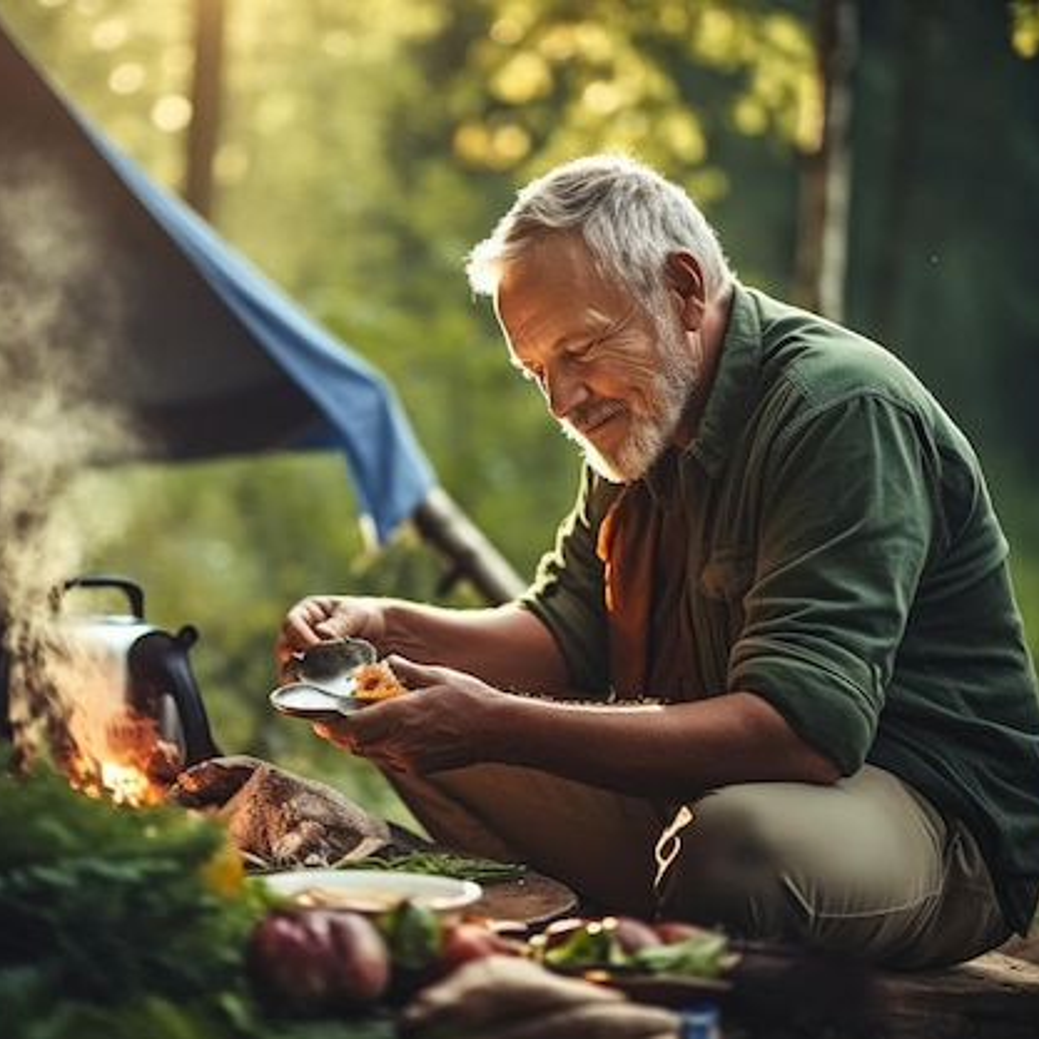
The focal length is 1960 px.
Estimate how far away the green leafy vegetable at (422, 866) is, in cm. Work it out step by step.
Opposite edges: (366, 858), (526, 874)
Real size ≈ 31.0 cm
Size in pixels = sqrt((526 - 366)^2 + (874 - 858)^2) = 161 px
Depth = focal length * real size / size in pixels = 1960 * 31.0 / 161 = 377.4 cm
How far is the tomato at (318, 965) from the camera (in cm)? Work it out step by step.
Opposite edges: (246, 959), (390, 959)
Real size ≈ 20.2 cm
Size in pixels = 390 - 246 = 144 px
Depth = focal length * real size / size in pixels = 1960 * 20.2 / 144 = 274.9 cm
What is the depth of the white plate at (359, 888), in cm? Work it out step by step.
Opposite edges: (270, 890), (481, 890)
Real size ≈ 36.1 cm
Size in pixels = 481 - 270 = 211 px
Depth = focal length * real size / size in pixels = 1960 * 36.1 / 211 = 335.3 cm
